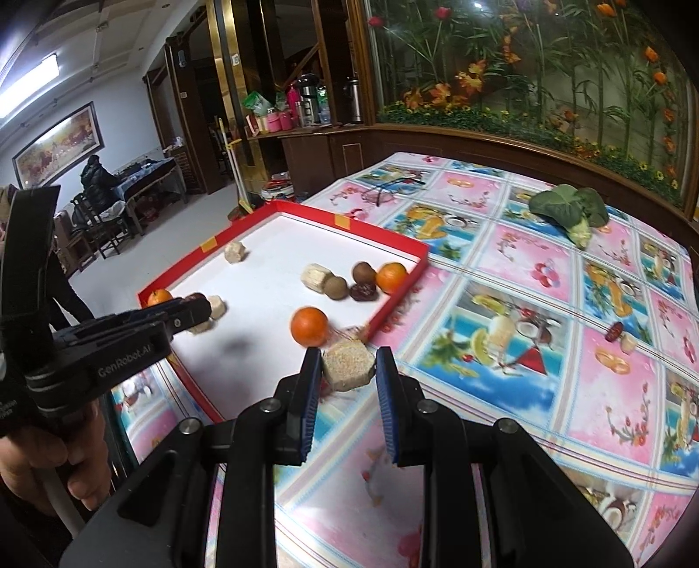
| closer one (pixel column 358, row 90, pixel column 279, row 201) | pixel column 279, row 201 |
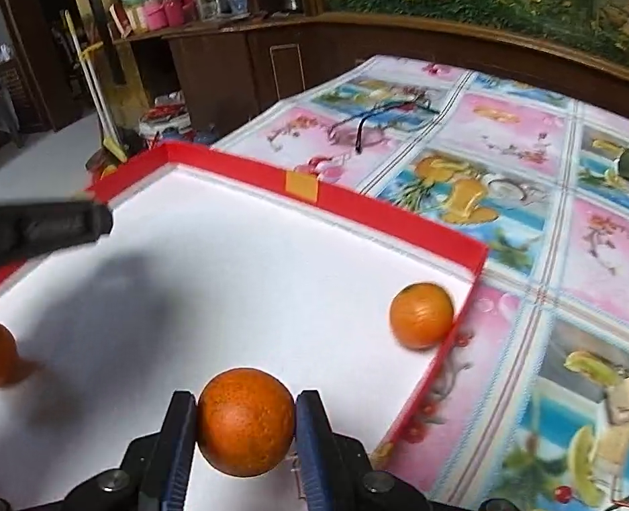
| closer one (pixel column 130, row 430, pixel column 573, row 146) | pixel column 130, row 430 |
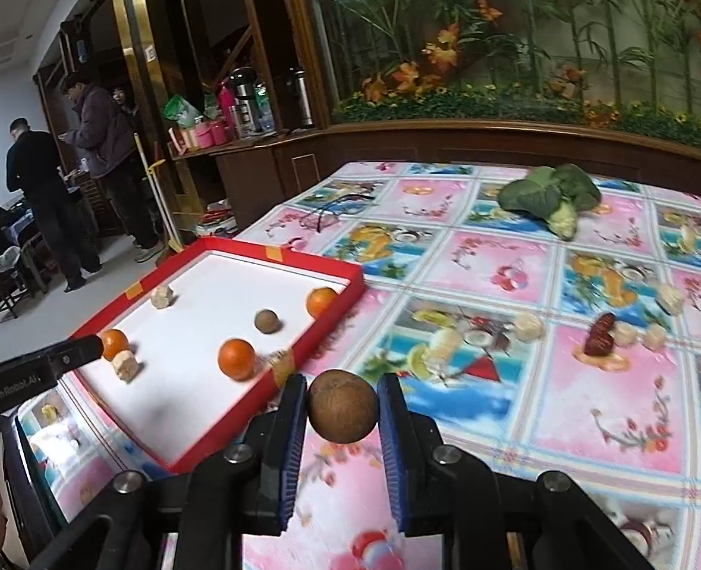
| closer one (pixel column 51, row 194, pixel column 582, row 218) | pixel column 582, row 218 |
